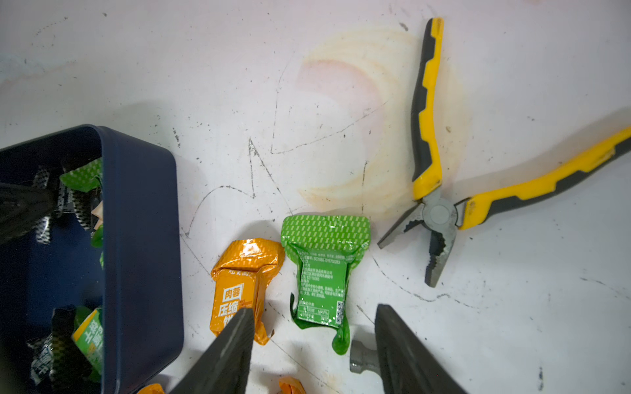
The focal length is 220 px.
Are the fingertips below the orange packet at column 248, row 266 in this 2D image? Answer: yes
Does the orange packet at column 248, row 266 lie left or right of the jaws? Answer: left
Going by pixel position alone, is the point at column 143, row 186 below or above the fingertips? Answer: above
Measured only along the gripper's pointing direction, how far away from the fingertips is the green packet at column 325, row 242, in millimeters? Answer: 73
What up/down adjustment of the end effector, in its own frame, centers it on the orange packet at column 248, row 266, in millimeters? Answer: 36 down
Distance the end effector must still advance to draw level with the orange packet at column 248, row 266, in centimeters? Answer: 6.7
